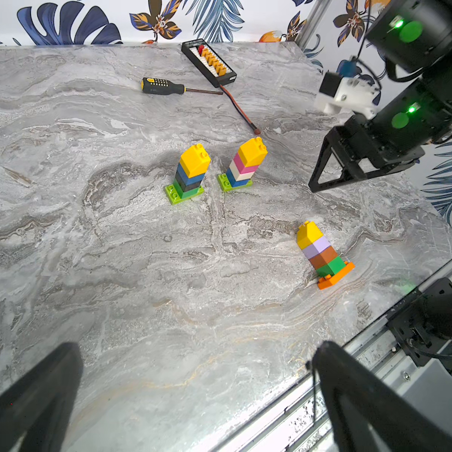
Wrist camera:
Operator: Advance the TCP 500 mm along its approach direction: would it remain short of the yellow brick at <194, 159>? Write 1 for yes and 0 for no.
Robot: 0
